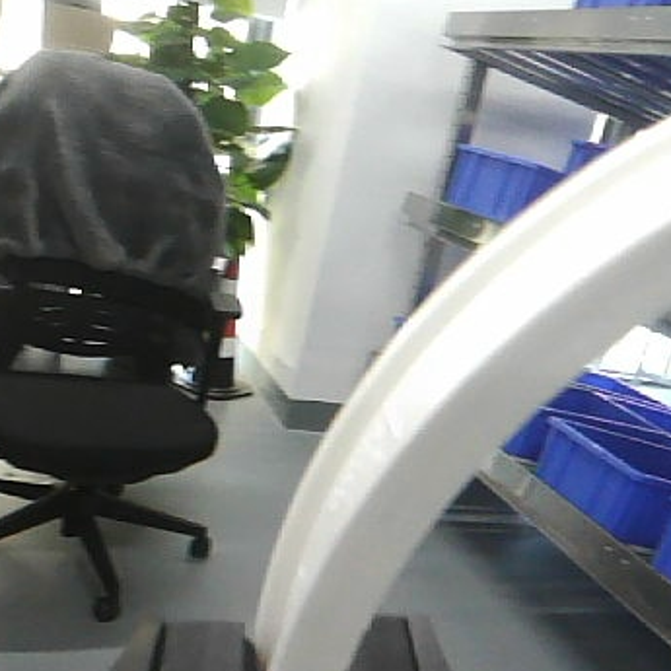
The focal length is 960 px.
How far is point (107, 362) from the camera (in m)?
2.476
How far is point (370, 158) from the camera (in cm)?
294.0
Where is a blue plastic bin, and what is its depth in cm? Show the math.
Location: (493, 183)
Edge pixels: (494, 219), (511, 155)
Span in the image = √((511 − 494)² + (219 − 155)²) = 66 px
Actual span ≈ 16.2 cm
Distance from the camera = focal length × actual span / span in the image = 960 × 16.2 / 66 = 235.6 cm
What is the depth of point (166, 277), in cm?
224.6
